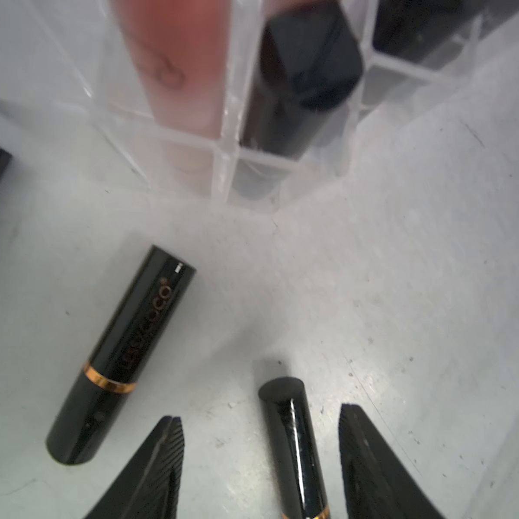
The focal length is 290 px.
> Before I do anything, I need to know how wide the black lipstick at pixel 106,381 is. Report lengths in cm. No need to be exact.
2 centimetres.
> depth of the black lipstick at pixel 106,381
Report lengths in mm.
105 millimetres.
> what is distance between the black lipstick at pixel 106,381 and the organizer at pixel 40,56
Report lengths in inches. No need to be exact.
5 inches.
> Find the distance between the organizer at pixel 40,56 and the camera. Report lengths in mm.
112 millimetres.
